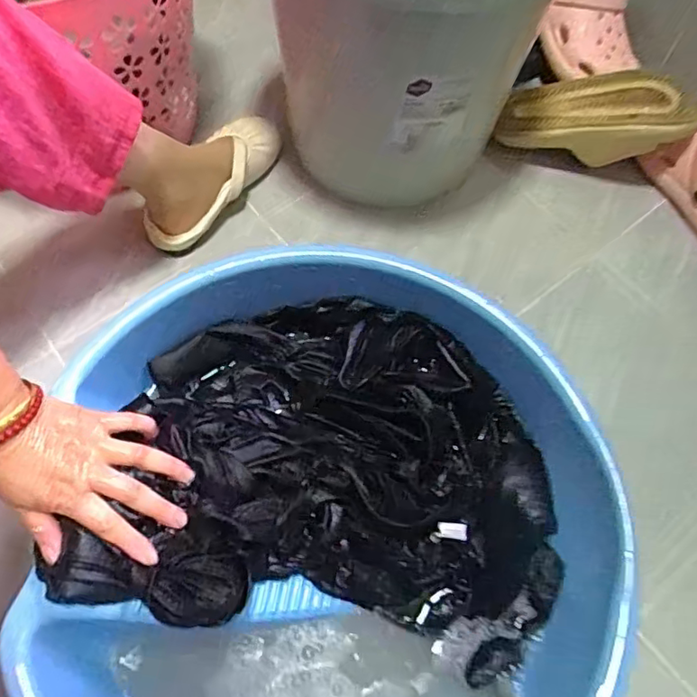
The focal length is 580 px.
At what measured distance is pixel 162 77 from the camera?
66.9 cm

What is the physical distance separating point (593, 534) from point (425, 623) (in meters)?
0.167

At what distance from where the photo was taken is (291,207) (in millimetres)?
790

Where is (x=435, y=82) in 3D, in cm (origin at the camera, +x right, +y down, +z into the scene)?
(8.7, -27.0, 59.6)

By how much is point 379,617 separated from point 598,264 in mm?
518

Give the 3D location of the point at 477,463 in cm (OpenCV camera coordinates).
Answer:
(12.1, 10.9, 55.7)

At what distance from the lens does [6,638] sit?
388mm

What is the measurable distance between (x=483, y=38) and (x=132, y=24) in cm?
34.6

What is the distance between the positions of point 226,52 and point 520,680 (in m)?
1.060

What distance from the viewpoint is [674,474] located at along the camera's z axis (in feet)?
2.286

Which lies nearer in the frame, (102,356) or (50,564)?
(50,564)

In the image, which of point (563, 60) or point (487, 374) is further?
point (563, 60)

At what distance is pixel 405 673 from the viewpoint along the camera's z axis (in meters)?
0.503

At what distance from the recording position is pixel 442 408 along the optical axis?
57.4cm

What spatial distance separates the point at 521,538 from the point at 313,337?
0.269 meters

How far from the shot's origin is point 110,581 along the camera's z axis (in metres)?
0.403

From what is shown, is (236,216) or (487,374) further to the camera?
(236,216)

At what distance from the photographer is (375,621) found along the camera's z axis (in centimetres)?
51.3

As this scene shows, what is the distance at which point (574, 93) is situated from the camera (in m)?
0.817

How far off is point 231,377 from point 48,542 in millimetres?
227

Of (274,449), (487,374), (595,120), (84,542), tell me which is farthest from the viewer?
(595,120)

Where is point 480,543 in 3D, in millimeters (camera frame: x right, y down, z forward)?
(117, 174, 529)

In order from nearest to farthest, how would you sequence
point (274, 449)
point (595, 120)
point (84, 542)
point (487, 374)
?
1. point (84, 542)
2. point (274, 449)
3. point (487, 374)
4. point (595, 120)
